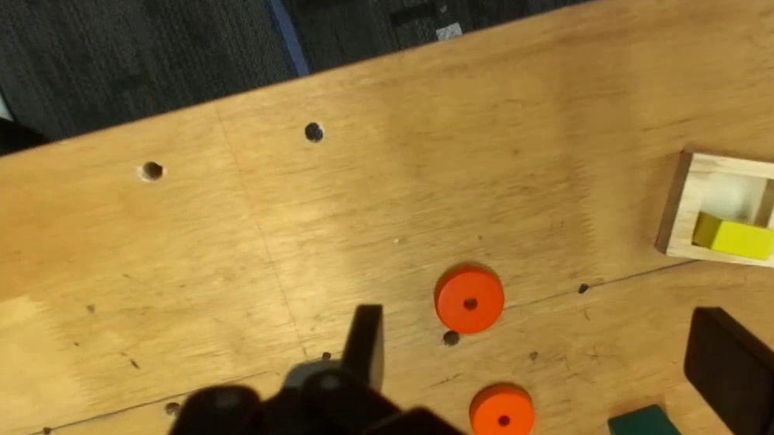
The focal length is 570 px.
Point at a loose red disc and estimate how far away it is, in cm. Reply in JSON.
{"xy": [480, 294], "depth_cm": 30.0}
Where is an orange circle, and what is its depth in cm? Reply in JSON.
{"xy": [514, 413], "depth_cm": 32.5}
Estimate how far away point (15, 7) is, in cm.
104.4
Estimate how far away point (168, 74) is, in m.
1.107
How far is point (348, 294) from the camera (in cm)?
30.6
